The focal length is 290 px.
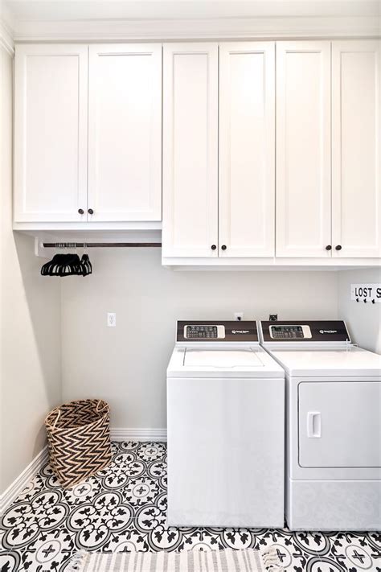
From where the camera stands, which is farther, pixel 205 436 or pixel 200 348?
pixel 200 348

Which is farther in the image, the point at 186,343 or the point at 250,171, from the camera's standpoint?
the point at 186,343

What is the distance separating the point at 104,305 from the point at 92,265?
322mm

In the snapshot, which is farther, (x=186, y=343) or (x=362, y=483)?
(x=186, y=343)

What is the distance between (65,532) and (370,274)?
7.34 ft

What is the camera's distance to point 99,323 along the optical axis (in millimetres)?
2285

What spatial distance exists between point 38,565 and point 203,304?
1.65 meters

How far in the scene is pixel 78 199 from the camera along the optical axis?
1.76 meters

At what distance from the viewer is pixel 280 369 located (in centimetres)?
151

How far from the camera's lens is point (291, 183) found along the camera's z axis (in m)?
1.74

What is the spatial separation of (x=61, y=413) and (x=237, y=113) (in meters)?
2.32

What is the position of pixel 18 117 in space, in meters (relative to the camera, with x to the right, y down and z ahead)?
(-1.02, -0.99, 1.73)

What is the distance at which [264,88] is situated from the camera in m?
1.71

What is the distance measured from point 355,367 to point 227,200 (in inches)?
44.8

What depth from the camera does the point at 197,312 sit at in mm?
2262

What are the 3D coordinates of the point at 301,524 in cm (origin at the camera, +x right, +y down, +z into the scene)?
(56, 119, 147)

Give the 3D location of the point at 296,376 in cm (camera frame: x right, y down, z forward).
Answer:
(53, 45, 148)

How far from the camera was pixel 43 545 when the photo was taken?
1.40 m

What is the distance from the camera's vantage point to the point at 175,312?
227cm

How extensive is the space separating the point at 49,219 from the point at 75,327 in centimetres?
90

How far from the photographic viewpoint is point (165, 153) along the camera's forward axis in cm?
173
